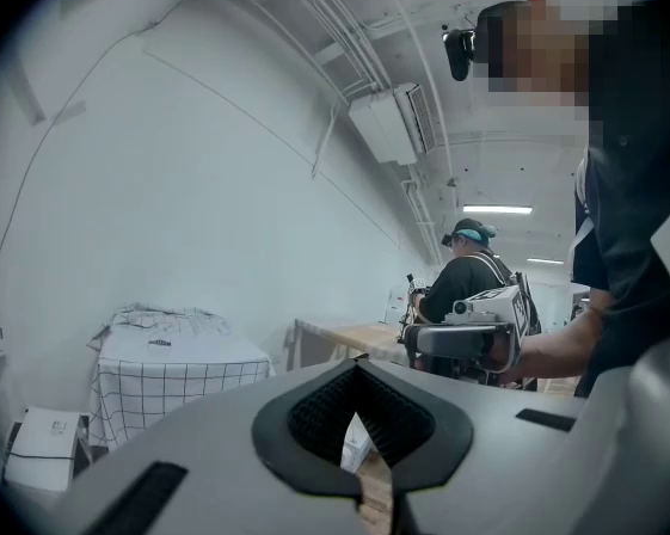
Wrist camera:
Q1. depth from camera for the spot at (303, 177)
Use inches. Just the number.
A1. 58.9

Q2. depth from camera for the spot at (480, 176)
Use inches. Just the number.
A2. 93.7

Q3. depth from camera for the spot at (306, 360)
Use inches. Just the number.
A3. 58.5

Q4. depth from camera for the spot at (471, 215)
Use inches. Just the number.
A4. 144.3

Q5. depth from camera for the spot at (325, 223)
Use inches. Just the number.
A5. 69.9

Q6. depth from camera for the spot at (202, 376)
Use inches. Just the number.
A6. 19.8

